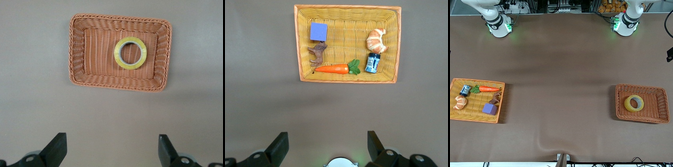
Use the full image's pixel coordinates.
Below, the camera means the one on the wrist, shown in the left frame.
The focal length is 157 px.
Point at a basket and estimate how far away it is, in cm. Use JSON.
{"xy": [77, 50], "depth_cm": 56.6}
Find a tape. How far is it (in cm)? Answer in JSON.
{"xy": [130, 53], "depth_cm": 58.7}
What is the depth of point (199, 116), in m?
0.62
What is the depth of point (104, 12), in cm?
56.9
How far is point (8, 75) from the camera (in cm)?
62.7
